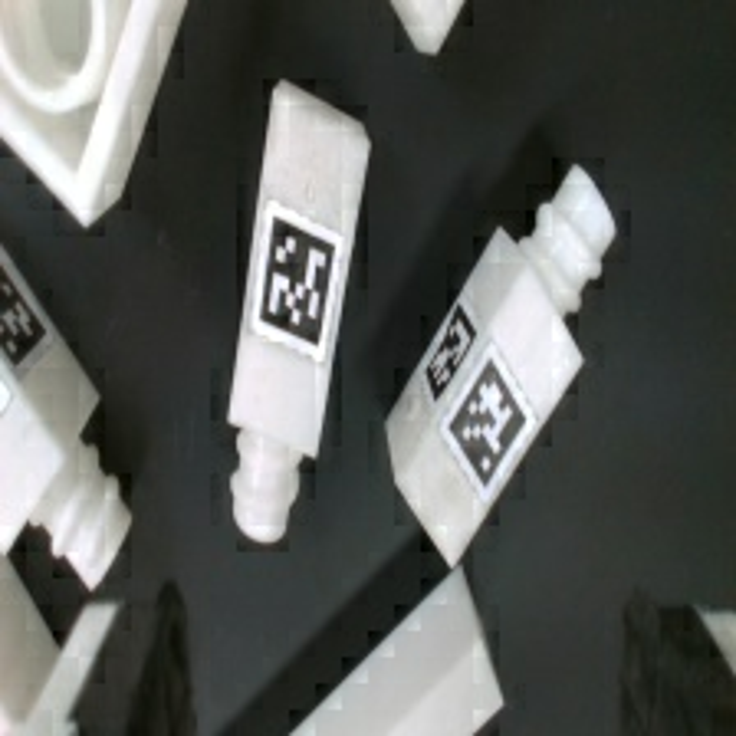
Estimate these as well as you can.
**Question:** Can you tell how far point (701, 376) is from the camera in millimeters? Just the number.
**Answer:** 221

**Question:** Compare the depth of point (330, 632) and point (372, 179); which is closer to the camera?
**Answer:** point (372, 179)

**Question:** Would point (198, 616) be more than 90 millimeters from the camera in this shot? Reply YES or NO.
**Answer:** YES

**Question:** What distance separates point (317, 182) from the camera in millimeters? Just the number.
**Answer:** 159

